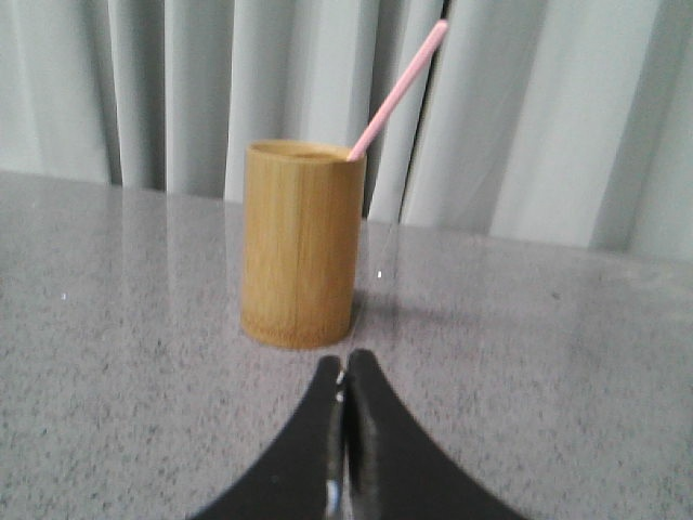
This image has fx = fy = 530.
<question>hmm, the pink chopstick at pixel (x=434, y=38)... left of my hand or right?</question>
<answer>right</answer>
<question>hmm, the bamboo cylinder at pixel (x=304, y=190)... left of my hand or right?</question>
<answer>left</answer>
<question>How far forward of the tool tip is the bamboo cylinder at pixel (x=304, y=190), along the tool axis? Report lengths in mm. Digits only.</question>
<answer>211</answer>
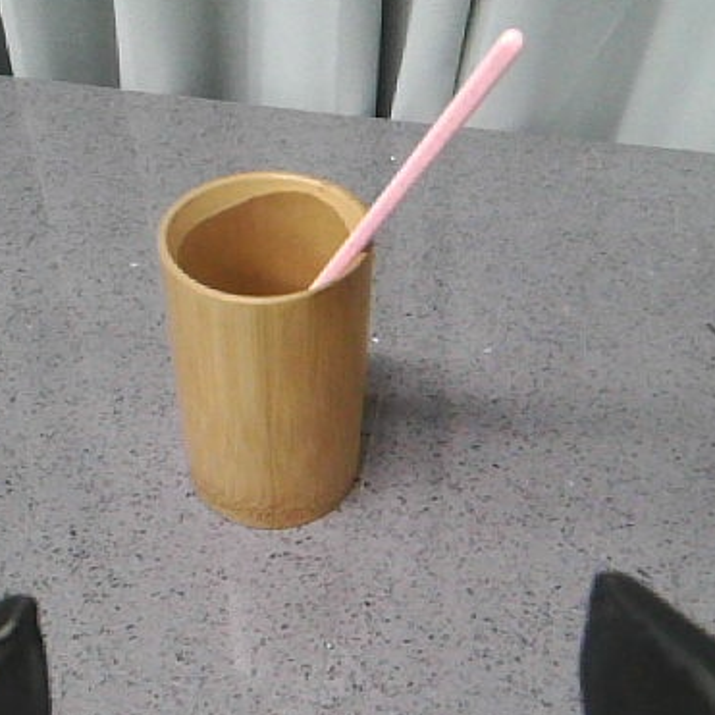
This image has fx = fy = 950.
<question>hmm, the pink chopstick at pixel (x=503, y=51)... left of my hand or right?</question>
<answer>right</answer>
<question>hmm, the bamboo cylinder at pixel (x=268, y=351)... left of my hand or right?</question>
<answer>left</answer>
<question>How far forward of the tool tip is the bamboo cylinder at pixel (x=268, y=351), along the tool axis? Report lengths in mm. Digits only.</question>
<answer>219</answer>
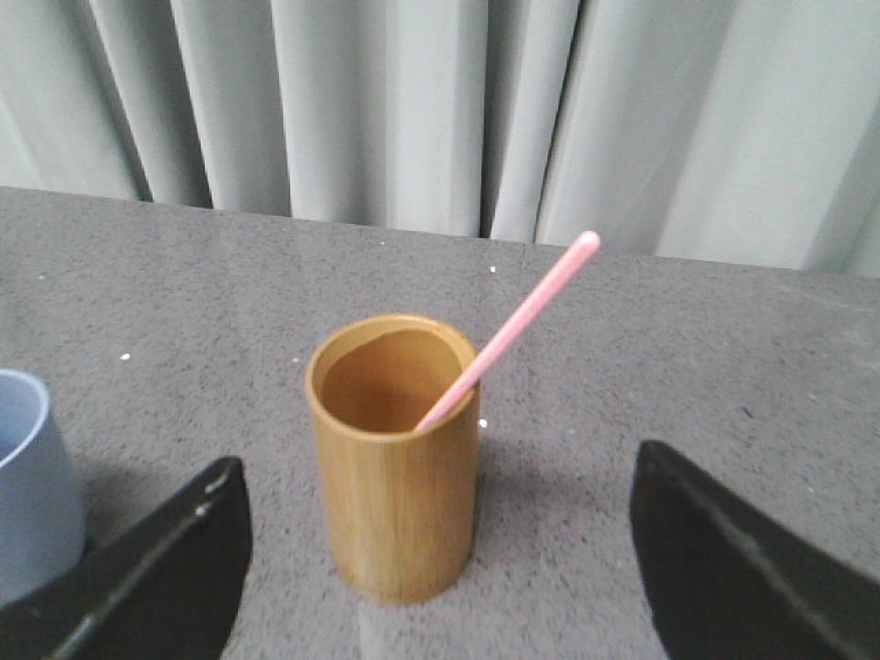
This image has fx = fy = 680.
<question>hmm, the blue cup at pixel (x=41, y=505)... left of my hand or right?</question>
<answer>left</answer>
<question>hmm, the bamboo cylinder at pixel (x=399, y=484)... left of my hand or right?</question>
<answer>left</answer>
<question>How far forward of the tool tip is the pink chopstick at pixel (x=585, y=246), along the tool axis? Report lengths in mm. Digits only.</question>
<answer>136</answer>
